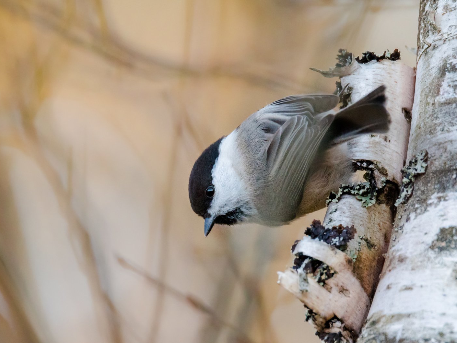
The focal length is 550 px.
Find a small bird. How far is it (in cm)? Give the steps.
Pixel: (283, 159)
Edges: (193, 208), (384, 101)
Span in the image = sqrt((384 - 193)^2 + (208 - 101)^2) = 219 px
True span: about 9.1 cm
Distance from the camera = focal length * true span / span in the image = 550 * 9.1 / 219 = 22.9 cm
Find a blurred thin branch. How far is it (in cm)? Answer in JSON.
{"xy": [218, 321], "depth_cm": 28.9}
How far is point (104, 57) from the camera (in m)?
0.300
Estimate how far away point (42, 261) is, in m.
0.289
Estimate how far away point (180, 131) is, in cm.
30.3
